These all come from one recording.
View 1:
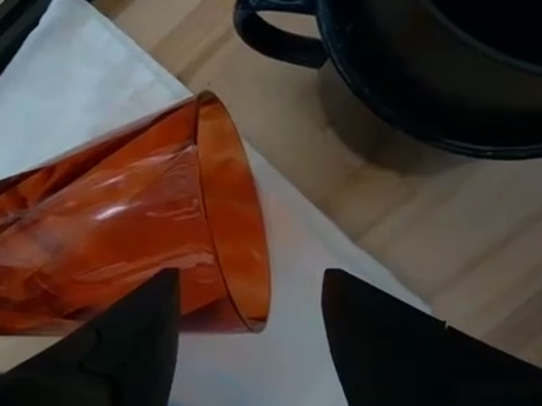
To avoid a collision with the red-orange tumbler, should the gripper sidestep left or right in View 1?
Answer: right
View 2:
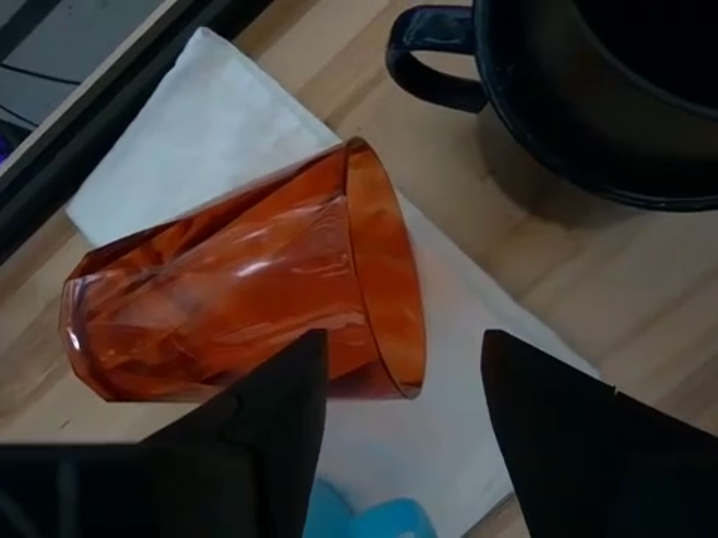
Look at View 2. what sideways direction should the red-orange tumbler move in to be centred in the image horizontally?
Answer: right
